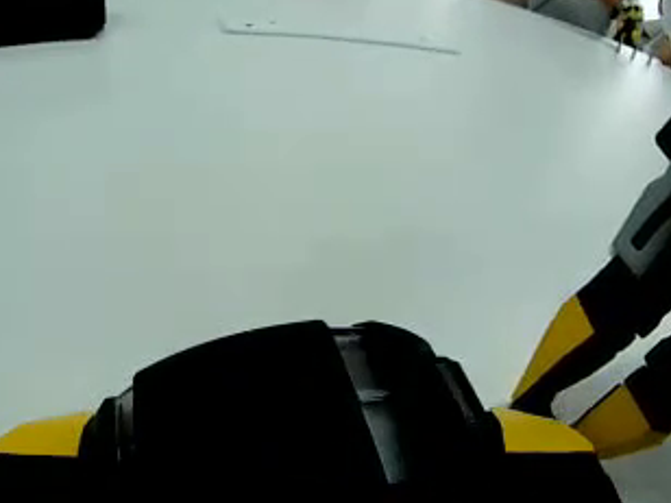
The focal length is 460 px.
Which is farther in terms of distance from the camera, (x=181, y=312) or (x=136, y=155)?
(x=136, y=155)

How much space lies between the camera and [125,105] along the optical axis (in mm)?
304

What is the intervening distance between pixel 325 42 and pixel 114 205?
0.366 metres

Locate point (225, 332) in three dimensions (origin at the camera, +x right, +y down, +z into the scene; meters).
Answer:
(-0.045, 0.034, 0.187)

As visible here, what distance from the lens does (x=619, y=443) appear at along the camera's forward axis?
12.4 cm

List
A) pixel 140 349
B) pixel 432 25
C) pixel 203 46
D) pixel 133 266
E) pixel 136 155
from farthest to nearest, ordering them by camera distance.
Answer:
pixel 432 25
pixel 203 46
pixel 136 155
pixel 133 266
pixel 140 349

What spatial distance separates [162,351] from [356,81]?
1.074ft

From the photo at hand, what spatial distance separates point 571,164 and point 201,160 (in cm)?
32.2

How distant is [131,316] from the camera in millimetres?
180

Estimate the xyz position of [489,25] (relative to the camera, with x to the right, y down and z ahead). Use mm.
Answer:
(325, -458, 834)

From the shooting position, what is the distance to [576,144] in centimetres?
42.5

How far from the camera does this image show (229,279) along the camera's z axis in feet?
0.682

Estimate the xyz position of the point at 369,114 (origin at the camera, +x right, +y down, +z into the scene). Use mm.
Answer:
(28, -112, 367)

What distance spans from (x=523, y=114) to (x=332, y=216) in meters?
0.314

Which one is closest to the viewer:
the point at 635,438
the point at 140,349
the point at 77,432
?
the point at 77,432

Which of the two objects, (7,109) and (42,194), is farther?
(7,109)

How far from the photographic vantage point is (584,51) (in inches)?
35.57

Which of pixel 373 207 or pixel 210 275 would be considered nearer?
pixel 210 275

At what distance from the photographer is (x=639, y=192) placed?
378mm

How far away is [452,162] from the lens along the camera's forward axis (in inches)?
13.09

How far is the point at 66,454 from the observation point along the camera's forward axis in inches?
2.92

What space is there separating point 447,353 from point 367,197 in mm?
115

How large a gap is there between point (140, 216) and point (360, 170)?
143mm
